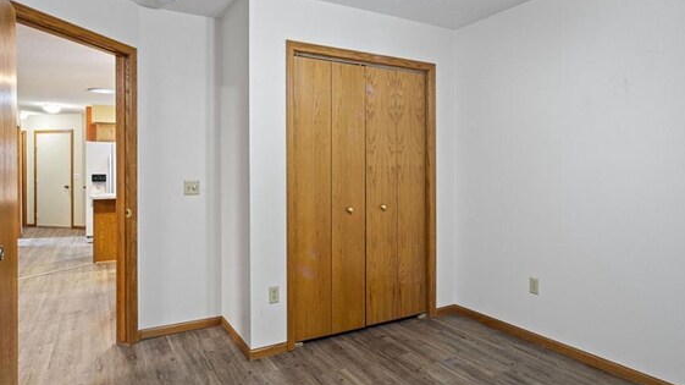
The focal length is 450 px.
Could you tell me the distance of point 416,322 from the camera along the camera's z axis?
3.49 meters

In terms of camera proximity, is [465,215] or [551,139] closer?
[551,139]

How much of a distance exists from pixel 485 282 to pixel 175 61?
2.82 meters

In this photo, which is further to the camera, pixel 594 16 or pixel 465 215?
pixel 465 215

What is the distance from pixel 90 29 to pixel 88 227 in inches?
214

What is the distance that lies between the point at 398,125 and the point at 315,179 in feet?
2.67

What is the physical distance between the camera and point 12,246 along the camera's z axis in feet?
6.85

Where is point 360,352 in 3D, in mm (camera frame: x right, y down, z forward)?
(118, 1037, 2926)

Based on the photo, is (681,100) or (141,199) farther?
(141,199)

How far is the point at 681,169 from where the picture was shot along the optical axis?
2.29 meters

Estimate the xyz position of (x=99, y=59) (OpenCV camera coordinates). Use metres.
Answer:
(-2.59, -1.42, 4.77)

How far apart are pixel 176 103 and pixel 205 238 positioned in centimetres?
100

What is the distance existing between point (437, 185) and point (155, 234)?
84.9 inches

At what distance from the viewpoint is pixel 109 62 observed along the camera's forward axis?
4934 millimetres

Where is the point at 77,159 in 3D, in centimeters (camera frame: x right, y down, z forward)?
(-529, -66, 895)

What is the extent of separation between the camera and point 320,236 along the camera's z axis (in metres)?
3.11

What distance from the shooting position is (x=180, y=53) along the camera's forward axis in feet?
10.5

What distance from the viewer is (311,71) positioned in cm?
304

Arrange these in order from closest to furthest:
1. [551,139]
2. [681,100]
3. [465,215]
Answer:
1. [681,100]
2. [551,139]
3. [465,215]

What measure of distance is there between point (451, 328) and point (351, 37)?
224 centimetres

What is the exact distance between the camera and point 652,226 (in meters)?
2.42

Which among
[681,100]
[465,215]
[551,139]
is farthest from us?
[465,215]

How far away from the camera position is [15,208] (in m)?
2.17
